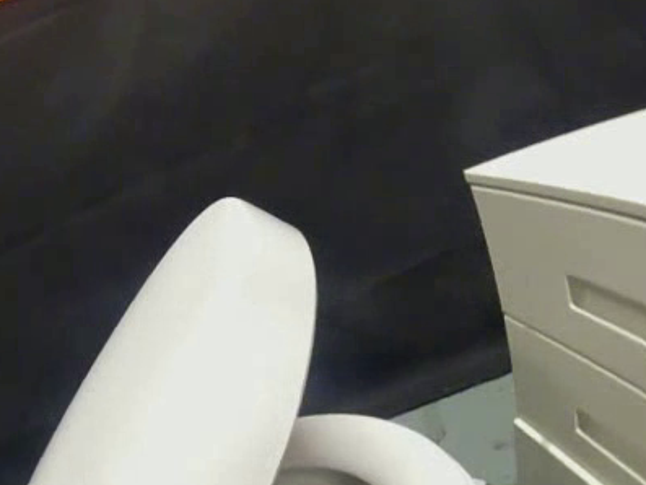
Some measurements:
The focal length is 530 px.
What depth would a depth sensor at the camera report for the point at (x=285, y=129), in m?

0.952 m

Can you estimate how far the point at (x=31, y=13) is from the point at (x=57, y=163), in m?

0.363 m

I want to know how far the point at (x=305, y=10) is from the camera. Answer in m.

0.910 m

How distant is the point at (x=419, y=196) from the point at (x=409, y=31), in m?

0.379 m

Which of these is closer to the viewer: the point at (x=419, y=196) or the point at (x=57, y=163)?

the point at (x=57, y=163)

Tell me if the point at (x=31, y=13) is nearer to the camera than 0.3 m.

no

